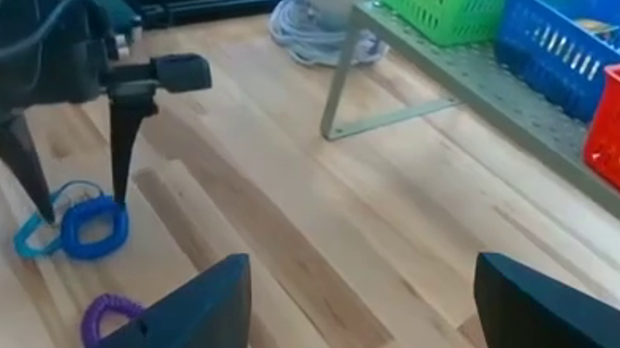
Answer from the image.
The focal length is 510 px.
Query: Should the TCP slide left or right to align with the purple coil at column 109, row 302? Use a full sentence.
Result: Relative to the gripper, the purple coil at column 109, row 302 is on the left.
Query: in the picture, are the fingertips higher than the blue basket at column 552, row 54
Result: No.
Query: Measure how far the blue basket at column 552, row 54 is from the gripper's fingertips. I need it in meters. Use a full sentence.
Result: The straight-line distance between the gripper tips and the blue basket at column 552, row 54 is 0.297 m.
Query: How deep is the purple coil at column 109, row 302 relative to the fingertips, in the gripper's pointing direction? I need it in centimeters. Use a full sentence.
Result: The along-axis distance from the fingertips to the purple coil at column 109, row 302 works out to 17.8 cm.
